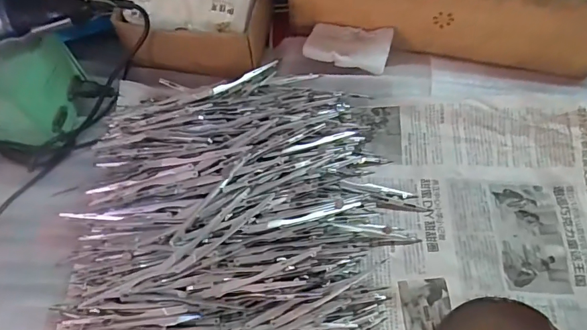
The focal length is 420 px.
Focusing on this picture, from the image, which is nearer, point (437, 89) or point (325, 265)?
point (325, 265)

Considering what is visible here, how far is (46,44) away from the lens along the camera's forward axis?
1.333ft

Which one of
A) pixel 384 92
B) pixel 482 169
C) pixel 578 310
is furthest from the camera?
pixel 384 92

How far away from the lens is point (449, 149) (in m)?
0.427

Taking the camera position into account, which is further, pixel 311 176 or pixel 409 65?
pixel 409 65

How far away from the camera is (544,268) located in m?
0.371

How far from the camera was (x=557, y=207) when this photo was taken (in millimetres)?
394

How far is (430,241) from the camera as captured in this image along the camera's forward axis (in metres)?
0.387

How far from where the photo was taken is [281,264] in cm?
34.4

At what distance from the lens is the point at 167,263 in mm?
352

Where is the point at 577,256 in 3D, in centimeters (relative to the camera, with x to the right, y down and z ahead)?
(25.0, 8.1, 37.4)

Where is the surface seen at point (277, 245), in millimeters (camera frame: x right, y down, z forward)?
(-14, 68, 360)

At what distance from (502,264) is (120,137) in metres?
0.372

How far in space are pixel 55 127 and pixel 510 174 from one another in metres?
0.455

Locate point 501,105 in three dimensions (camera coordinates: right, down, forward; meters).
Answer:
(0.213, -0.061, 0.434)

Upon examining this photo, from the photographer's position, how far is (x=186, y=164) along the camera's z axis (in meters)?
0.394

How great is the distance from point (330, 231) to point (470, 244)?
129 millimetres

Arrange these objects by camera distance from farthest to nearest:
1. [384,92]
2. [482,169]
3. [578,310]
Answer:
[384,92], [482,169], [578,310]

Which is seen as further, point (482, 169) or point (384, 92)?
point (384, 92)

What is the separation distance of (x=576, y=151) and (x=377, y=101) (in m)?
0.195

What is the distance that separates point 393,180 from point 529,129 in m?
0.144

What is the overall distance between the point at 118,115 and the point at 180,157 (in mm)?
93

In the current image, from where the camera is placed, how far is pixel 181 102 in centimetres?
43.1
